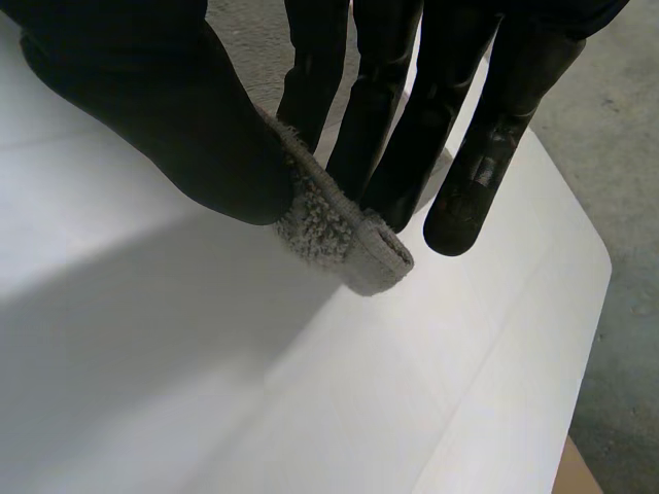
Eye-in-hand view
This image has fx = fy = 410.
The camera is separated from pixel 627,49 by 0.564 m.
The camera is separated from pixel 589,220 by 0.673 m.
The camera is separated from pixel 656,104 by 0.569 m.
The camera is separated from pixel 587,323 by 0.537 m.
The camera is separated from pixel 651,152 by 0.595 m.
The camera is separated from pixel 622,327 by 0.722 m.
